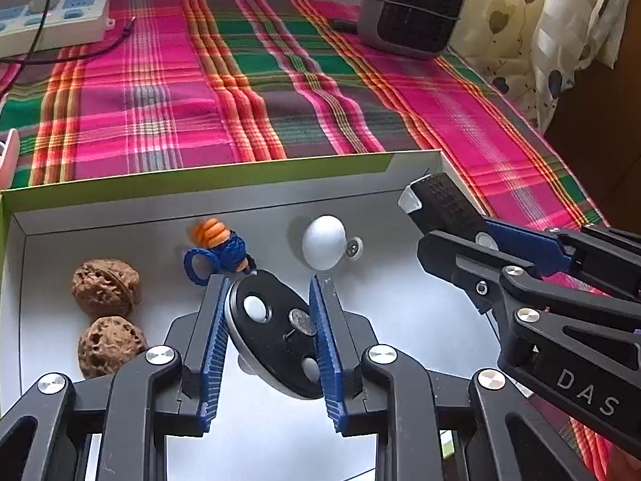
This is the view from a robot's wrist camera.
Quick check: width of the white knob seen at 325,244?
24 millimeters
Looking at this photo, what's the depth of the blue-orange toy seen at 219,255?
154 millimeters
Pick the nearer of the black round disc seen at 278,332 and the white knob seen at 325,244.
the black round disc
